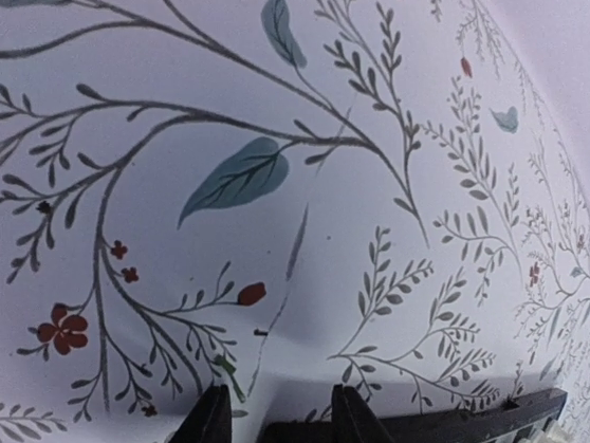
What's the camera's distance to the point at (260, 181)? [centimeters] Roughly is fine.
10 cm
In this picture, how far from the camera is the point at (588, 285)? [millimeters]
245 mm
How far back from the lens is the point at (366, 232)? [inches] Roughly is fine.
4 in
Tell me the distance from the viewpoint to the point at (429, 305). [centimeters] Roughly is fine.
13 cm
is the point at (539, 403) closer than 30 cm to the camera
Yes
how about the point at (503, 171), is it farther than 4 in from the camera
Yes
